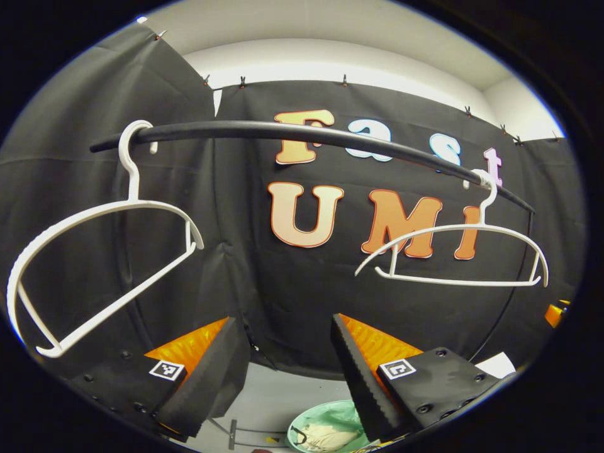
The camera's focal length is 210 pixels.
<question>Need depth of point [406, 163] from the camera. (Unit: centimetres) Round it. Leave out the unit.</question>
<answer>81</answer>
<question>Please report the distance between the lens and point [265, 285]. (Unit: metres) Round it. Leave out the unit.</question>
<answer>0.94</answer>
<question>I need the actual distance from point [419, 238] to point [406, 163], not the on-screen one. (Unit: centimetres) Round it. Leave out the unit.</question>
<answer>39</answer>
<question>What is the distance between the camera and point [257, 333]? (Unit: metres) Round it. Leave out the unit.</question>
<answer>1.01</answer>
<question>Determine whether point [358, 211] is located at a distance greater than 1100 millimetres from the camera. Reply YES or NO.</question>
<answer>NO</answer>
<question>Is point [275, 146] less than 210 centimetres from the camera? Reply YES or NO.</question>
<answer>YES</answer>
